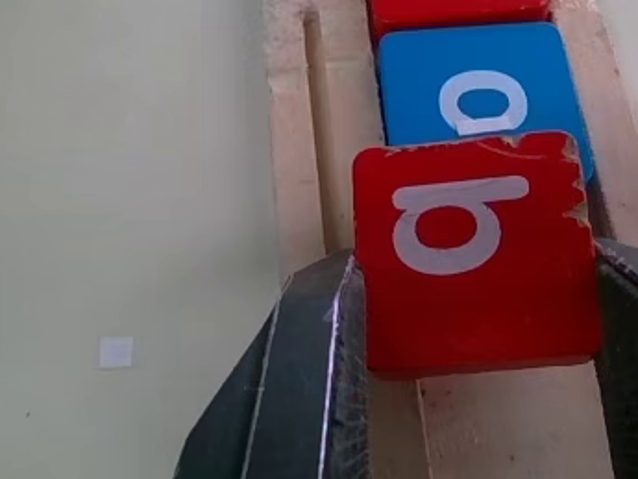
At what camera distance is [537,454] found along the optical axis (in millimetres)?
100

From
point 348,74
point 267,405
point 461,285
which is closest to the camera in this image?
point 267,405

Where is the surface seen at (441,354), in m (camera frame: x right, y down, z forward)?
(0.015, 0.014, 0.091)

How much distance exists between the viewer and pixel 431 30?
124 mm

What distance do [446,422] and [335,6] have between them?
7.7cm

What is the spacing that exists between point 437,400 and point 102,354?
5.2 cm

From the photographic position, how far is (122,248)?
4.89 inches

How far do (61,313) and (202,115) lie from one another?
0.133ft

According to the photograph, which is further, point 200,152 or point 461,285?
point 200,152

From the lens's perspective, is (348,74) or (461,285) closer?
(461,285)

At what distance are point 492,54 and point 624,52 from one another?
0.03 meters

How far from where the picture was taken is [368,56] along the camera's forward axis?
0.420ft

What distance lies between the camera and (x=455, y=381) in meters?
0.10

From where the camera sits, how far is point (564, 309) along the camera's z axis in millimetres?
89

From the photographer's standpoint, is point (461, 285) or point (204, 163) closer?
point (461, 285)

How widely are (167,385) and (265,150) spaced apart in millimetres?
42

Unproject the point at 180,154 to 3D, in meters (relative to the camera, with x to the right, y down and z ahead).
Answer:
(-0.024, -0.015, 0.129)

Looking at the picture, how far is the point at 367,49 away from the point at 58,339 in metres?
0.07

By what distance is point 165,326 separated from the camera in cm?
11.8

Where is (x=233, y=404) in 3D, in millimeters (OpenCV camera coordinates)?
(-8, 15, 69)

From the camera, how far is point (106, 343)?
11.8cm

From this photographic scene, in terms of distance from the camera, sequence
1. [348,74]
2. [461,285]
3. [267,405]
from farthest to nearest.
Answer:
[348,74] → [461,285] → [267,405]

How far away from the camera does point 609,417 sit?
8.9cm
